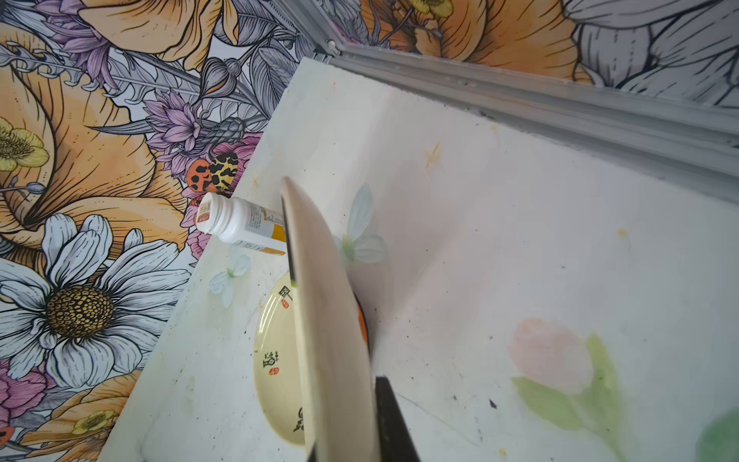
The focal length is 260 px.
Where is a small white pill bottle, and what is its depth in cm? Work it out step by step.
Pixel: (244, 225)
Endpoints: (238, 245), (249, 201)
Size in the image = √((249 − 238)² + (245 − 201)²) = 45 px
Real size ≈ 4.8 cm
Depth = focal length × real size ÷ size in the image = 260 × 4.8 ÷ 45 = 27.7 cm
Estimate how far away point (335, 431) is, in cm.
6.1
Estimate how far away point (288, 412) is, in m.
0.247
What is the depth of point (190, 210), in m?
0.459
